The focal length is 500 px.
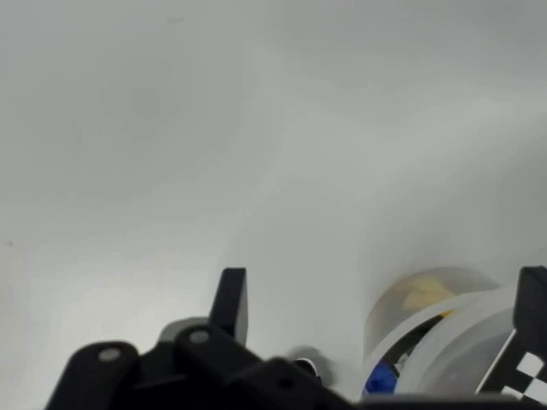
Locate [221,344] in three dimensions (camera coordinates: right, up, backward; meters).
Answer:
(-0.012, -0.031, -0.112)

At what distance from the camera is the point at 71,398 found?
0.308 ft

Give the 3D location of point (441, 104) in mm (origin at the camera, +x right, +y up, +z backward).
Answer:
(83, 50, -249)

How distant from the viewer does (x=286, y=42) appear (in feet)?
0.813

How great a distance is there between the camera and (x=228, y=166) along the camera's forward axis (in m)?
0.262

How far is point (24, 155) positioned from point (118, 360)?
198 millimetres

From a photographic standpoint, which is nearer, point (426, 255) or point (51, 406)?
point (51, 406)

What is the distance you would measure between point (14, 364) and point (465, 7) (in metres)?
0.308

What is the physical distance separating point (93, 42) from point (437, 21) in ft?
0.550

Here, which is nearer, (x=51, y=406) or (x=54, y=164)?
(x=51, y=406)

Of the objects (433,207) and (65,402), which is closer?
(65,402)

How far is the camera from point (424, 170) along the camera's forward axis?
0.257m

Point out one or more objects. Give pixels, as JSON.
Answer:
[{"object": "white lid", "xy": [481, 353]}, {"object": "clear container", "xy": [394, 308]}]

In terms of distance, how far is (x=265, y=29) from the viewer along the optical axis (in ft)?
0.812

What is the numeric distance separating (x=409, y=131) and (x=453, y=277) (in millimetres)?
82

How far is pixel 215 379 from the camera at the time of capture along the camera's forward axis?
0.099 metres

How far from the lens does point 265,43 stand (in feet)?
0.815

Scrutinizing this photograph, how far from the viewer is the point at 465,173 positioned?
256mm
